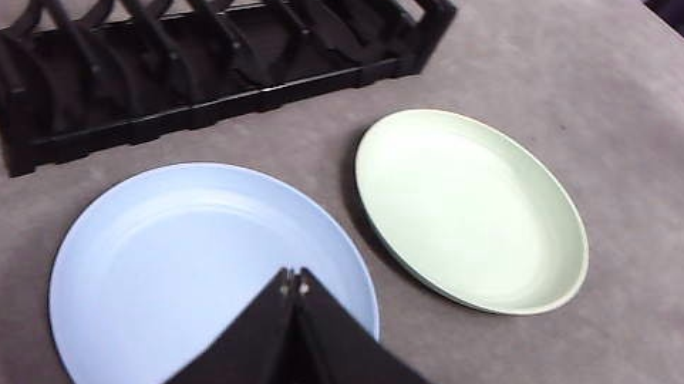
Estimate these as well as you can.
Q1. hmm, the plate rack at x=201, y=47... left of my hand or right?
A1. left

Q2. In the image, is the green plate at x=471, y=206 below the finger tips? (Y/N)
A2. N

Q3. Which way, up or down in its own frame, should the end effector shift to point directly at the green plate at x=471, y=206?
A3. down

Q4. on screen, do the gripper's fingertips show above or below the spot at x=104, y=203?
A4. below

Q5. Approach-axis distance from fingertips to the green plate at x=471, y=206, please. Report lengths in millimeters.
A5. 378 mm

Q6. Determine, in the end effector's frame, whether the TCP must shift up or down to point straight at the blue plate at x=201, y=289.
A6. down

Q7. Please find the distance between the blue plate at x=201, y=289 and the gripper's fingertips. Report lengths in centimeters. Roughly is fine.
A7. 29 cm

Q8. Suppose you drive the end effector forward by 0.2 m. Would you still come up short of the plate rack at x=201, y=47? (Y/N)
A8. Y

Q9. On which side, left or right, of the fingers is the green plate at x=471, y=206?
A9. right

